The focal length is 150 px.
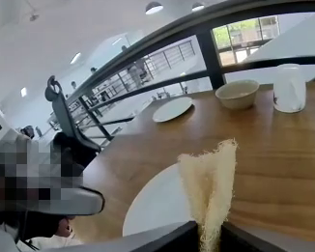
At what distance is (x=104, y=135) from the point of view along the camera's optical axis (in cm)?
176.1

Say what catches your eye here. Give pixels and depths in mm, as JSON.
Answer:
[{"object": "sponge", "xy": [208, 182], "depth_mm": 97}]

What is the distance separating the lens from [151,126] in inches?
20.75

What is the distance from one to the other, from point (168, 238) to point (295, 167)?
21.3cm

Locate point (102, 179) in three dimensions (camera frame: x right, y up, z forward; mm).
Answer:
(-164, -143, 418)

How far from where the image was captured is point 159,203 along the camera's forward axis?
0.235m

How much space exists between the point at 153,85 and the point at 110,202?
0.638 metres

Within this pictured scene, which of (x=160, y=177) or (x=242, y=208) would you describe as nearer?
(x=242, y=208)

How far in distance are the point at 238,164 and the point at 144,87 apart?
0.758 metres

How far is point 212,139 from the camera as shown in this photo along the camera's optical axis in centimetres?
30.2

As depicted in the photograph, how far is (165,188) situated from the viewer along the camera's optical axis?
249 millimetres

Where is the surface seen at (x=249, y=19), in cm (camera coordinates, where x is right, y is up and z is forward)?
(25.6, 35.8, 36.7)

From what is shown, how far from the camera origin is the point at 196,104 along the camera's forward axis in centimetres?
48.9

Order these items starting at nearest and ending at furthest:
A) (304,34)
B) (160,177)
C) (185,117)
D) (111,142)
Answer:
(160,177) < (185,117) < (111,142) < (304,34)

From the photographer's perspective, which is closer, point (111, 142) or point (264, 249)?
point (264, 249)

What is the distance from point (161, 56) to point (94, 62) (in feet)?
6.332

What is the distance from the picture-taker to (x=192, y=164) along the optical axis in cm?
11.3

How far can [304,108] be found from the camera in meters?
0.222
